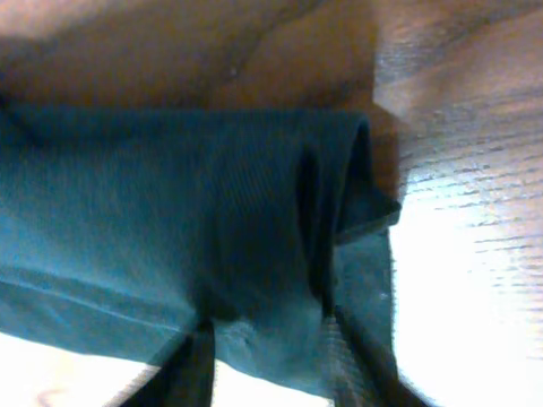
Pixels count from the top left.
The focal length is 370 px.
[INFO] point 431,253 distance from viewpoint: 4.6 in
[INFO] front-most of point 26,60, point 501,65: Point 501,65
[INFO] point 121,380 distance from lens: 8.9 in
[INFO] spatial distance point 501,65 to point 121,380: 9.8 in
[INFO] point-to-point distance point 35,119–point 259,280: 3.6 in
